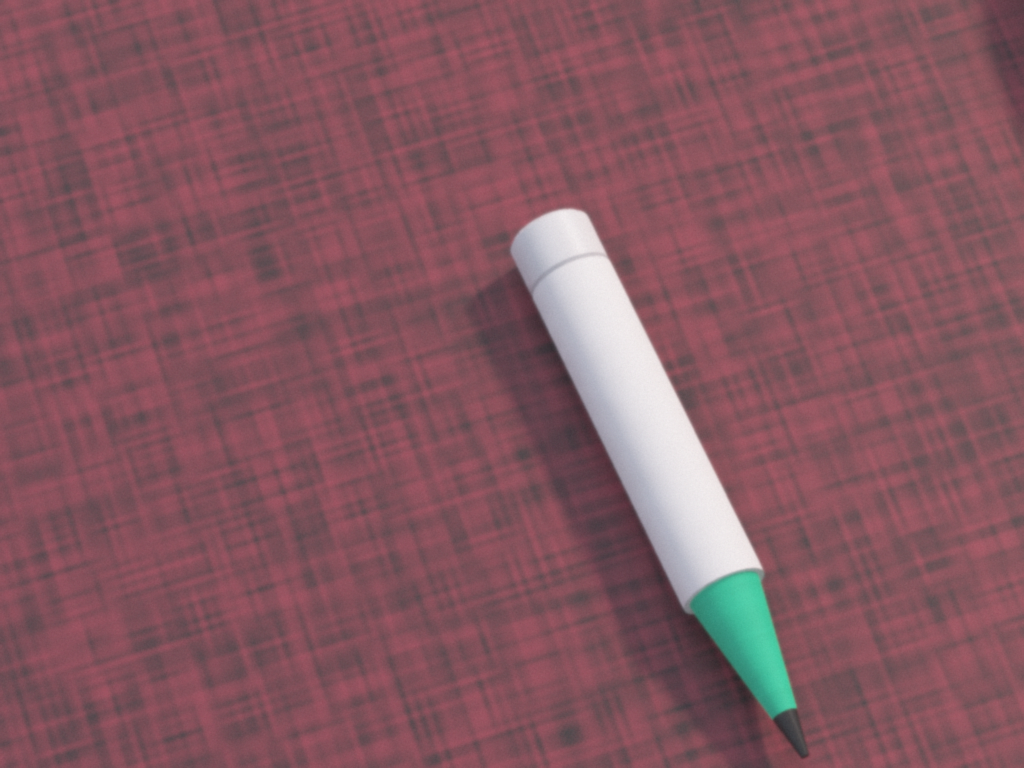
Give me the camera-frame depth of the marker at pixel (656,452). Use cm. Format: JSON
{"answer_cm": 76.4}
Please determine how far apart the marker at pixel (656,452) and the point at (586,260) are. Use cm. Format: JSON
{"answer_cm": 4.3}
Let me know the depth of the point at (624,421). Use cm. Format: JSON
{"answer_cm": 76.8}
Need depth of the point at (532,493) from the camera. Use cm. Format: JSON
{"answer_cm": 77.9}
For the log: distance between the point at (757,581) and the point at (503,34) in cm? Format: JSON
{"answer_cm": 13.4}
